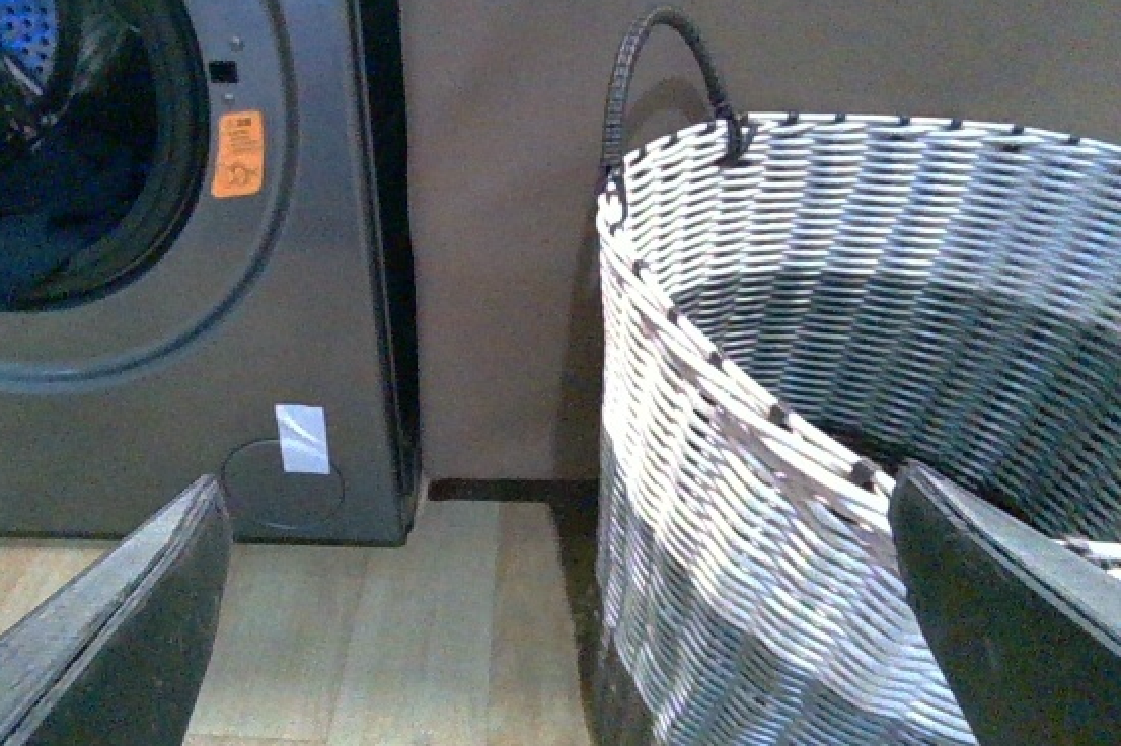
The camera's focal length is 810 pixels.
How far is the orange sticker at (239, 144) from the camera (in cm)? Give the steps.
Real size: about 6.2 cm
Edges: (236, 196), (241, 111)
Size in the image = sqrt((241 - 236)^2 + (196 - 111)^2) = 85 px
Depth = focal length * real size / size in the image = 810 * 6.2 / 85 = 59.1 cm
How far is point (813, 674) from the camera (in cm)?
35.3
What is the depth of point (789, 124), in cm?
54.2
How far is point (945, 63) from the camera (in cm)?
51.8
